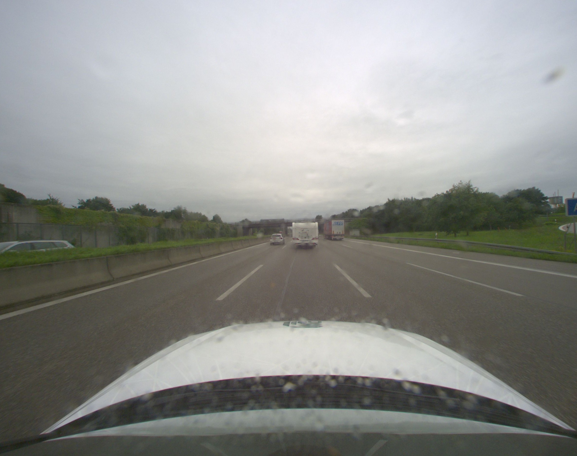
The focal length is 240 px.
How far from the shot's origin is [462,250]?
17190 millimetres

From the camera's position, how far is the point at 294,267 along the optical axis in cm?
1016

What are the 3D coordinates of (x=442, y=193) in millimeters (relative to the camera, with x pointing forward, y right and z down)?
(36404, 24435, -5432)

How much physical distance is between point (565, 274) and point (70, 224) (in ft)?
159

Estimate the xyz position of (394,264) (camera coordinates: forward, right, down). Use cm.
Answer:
(1055, 486, 167)

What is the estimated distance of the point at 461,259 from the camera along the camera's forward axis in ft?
38.8

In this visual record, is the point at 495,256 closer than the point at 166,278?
No

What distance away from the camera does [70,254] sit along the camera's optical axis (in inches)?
336

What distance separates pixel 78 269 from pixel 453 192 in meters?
51.4

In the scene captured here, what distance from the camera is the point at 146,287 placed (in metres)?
7.01

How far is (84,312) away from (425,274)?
9365 millimetres

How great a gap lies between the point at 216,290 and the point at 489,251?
17.4m

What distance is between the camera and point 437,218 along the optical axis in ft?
118

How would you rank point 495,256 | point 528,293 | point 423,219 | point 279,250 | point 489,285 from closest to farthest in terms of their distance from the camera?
point 528,293 → point 489,285 → point 495,256 → point 279,250 → point 423,219

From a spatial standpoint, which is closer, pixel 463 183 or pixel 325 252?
pixel 325 252

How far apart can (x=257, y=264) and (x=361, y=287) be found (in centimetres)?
636

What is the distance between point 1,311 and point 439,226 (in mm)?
41949

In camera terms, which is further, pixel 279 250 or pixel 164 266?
pixel 279 250

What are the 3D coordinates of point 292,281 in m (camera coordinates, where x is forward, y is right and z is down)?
(7.40, 0.14, 1.65)

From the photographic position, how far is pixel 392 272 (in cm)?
846

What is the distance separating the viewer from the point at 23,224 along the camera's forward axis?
95.8ft

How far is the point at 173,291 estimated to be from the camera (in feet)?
21.3

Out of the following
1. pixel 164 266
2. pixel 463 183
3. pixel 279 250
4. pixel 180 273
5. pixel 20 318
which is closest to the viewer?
pixel 20 318
